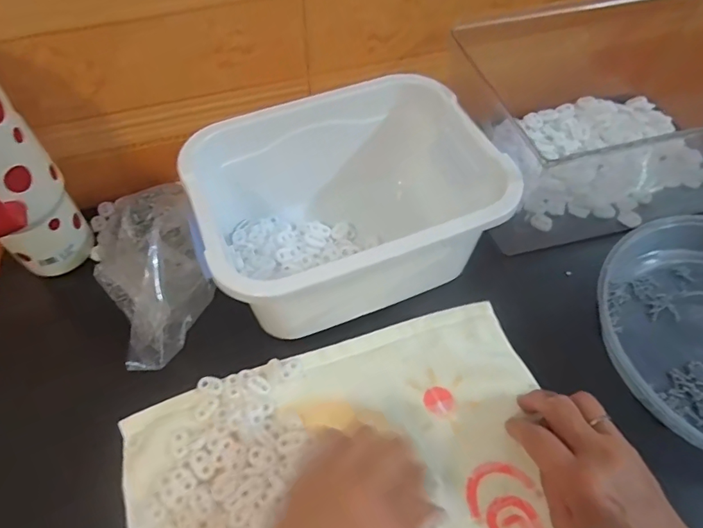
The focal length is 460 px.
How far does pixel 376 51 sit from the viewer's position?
1.565ft

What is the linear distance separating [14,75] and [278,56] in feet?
0.745

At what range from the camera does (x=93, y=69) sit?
406 mm

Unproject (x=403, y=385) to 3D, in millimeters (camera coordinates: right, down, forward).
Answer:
(44, 103, 393)

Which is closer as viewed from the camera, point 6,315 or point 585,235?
point 6,315

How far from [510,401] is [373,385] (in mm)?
114

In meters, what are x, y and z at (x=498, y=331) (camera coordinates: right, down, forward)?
(0.132, 0.061, 0.423)

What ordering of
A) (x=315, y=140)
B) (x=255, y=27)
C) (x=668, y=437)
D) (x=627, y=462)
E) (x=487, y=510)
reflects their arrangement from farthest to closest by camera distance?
(x=315, y=140) > (x=255, y=27) > (x=668, y=437) > (x=487, y=510) > (x=627, y=462)

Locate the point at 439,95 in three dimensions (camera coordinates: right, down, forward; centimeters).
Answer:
(8.1, -15.6, 43.6)

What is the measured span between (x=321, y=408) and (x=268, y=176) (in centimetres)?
24.6

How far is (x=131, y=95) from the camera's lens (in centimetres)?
44.5

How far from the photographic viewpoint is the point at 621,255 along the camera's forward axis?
1.402 feet

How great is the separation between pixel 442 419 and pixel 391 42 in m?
0.364

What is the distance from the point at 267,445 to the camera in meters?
0.356

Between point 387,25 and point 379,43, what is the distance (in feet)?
0.062

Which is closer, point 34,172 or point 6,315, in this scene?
point 34,172

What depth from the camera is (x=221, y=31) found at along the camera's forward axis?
1.387ft

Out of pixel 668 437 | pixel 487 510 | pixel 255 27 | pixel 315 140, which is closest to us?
pixel 487 510

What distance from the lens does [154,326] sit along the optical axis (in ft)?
1.148

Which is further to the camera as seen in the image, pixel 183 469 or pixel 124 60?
pixel 124 60

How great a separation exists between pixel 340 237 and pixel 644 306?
29.4cm

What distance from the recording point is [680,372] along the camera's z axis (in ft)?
1.327

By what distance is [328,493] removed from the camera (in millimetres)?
264
